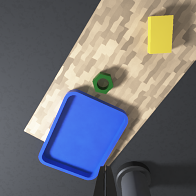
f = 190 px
Comparing the block near (160, 34) with the tray near (83, 134), the nearer to the camera is the block.
The direct distance between the tray near (83, 134) and the block near (160, 34) works out to 0.273 meters.
From where the picture was taken, the nut near (103, 88) is about 0.402 meters away.
Relative to the camera, point (177, 73) sits at a depth of 0.396 meters.
The estimated depth of point (108, 137) from the camera is 0.453 meters.
The image puts point (110, 84) at a depth of 0.389 meters.
In the depth comparison of point (20, 117) and point (1, 26), the closer one is point (1, 26).
distance from point (110, 84) to the nut near (103, 88) is roughly 0.021 meters
